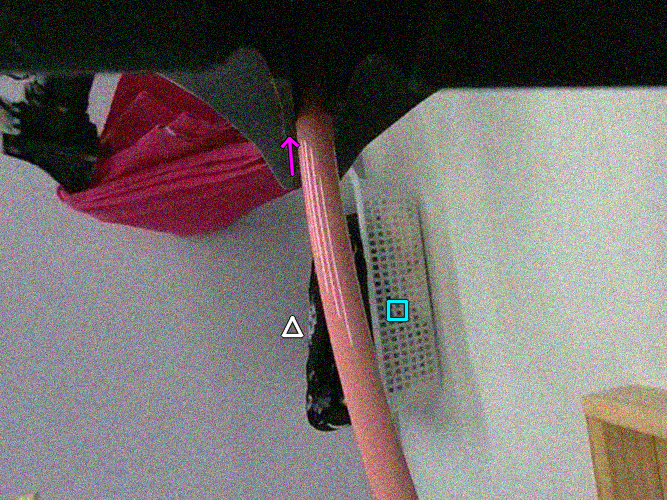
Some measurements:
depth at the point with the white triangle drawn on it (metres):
0.895
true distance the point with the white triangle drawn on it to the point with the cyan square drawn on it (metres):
0.267
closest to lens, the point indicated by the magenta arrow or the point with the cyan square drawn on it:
point indicated by the magenta arrow
